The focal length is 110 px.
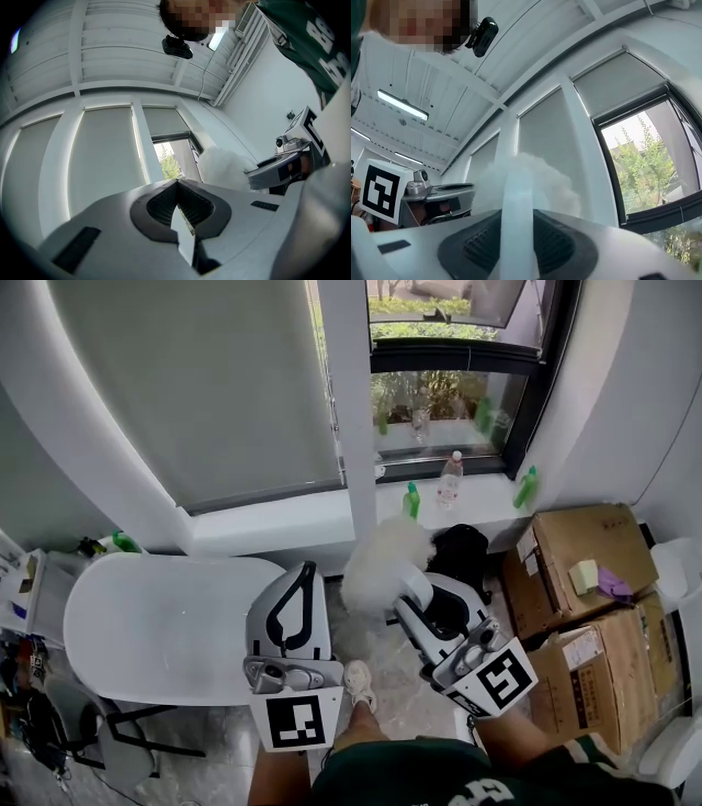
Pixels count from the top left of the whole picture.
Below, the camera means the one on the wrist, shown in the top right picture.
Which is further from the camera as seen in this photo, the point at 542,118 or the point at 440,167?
the point at 440,167

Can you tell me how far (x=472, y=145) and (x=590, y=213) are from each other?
2493 millimetres

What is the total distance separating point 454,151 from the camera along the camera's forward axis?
3081mm

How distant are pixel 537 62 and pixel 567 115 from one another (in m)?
0.715

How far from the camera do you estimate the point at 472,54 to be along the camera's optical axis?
1209 millimetres

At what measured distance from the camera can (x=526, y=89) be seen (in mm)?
1475

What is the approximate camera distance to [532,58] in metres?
1.298

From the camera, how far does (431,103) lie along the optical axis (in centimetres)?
172.7

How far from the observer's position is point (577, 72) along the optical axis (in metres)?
1.128

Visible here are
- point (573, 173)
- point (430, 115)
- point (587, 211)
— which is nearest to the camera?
point (587, 211)

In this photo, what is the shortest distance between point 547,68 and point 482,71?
2.892ft

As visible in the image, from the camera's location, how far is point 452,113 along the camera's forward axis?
1.964m

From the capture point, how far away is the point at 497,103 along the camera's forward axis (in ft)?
5.367

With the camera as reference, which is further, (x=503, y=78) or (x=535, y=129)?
(x=503, y=78)

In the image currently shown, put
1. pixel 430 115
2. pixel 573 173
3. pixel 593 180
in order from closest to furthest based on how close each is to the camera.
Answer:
1. pixel 593 180
2. pixel 573 173
3. pixel 430 115

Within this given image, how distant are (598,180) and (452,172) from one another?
12.168ft

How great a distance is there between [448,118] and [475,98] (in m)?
0.843

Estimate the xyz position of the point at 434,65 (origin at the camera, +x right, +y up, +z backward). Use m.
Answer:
(-1.148, 0.982, -1.103)

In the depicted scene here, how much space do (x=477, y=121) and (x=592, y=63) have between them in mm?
2054

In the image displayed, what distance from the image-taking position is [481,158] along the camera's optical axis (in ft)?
6.845

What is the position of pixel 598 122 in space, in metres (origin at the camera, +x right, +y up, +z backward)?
(0.576, 0.148, -0.845)

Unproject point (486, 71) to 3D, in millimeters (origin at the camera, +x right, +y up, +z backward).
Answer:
(-534, 954, -1412)

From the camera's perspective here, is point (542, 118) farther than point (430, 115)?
No
